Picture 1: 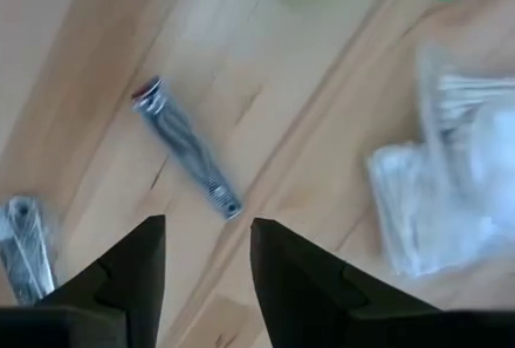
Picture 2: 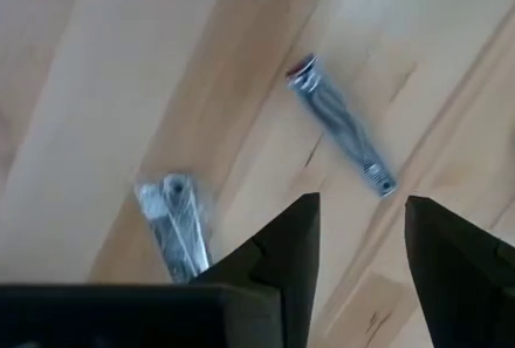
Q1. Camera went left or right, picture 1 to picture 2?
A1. Left.

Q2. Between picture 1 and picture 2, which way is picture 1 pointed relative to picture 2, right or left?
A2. Right.

